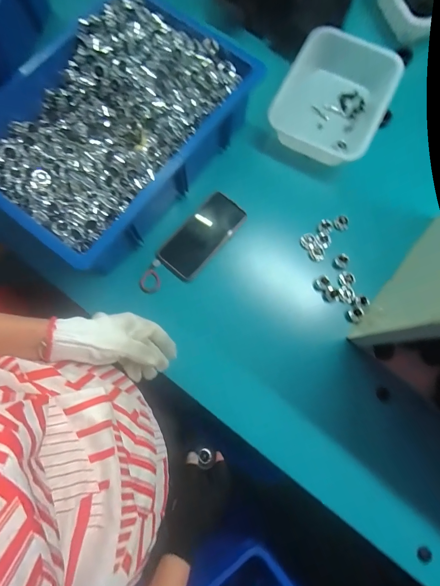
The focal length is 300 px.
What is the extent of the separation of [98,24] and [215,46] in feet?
0.692

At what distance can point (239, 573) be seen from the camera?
1.002 m

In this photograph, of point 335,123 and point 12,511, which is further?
point 335,123

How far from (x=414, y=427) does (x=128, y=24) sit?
0.856m

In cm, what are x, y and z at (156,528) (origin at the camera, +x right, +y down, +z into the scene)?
(-7.4, 27.5, 34.7)

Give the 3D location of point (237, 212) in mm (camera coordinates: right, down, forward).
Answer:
(32, -151, 559)

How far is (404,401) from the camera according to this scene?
0.500 meters

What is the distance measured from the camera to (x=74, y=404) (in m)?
0.289

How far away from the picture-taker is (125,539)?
0.269 m

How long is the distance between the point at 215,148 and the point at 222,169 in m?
0.046

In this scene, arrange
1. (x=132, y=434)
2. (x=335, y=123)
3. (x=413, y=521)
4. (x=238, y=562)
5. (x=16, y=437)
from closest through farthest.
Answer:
1. (x=16, y=437)
2. (x=132, y=434)
3. (x=413, y=521)
4. (x=335, y=123)
5. (x=238, y=562)

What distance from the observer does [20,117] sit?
53.6cm

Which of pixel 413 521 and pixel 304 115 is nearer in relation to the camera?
pixel 413 521

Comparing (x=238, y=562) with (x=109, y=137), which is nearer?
(x=109, y=137)

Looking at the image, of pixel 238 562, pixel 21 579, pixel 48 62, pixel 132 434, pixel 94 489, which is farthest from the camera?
pixel 238 562

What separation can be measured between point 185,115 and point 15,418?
504mm

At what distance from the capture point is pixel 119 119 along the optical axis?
0.533 meters

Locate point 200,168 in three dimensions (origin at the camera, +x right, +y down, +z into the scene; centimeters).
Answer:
(-3.8, -24.1, 57.6)

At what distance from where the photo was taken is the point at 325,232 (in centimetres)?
56.0

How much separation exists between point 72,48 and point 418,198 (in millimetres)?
751

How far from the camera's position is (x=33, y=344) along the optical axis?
1.134 feet

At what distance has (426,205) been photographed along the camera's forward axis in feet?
2.158

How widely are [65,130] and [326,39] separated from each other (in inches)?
21.78
